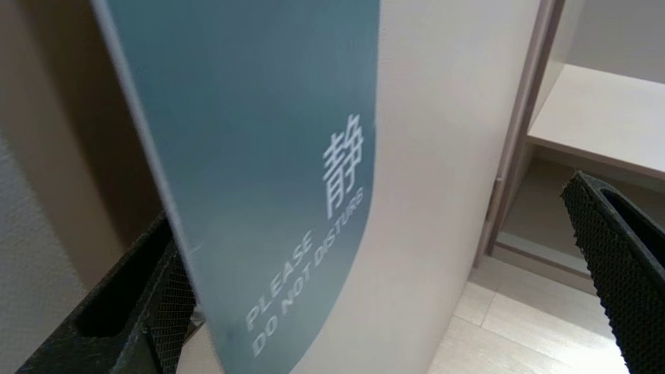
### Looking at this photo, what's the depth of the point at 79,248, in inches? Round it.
5 in.

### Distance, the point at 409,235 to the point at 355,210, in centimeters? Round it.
About 36 cm apart.

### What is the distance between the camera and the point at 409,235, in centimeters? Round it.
The camera is 51 cm from the point at 409,235.

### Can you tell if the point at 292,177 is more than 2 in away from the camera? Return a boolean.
true

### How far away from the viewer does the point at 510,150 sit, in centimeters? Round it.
The depth is 101 cm.

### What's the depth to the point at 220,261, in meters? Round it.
0.10 m from the camera.

